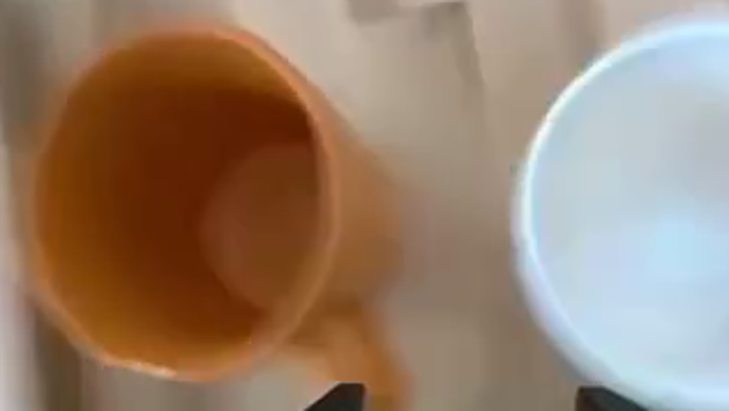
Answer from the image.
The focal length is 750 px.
Q: Judging from the image, how far is the spot at pixel (510, 225) from the spot at pixel (167, 116) in centimetres?
A: 11.6
Q: What is the depth value of the spot at pixel (95, 75) in centimetres?
A: 19.9
Q: How far into the scene is the spot at pixel (510, 225), counting from the camera in centimetres?
A: 25.5
Q: Would you say the spot at pixel (167, 116) sits under 9.8 centimeters away from the camera? Yes or no?
A: no
